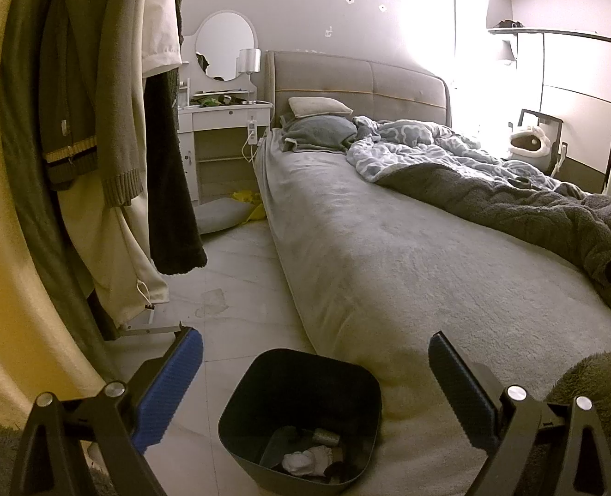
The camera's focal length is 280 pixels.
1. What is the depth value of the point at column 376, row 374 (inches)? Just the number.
14.8
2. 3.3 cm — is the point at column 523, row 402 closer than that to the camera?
no
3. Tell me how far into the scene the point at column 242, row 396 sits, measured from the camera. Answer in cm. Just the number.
40.6
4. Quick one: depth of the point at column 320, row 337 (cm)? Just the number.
61.4
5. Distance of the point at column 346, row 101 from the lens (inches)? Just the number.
69.0
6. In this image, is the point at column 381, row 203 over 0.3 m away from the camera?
yes
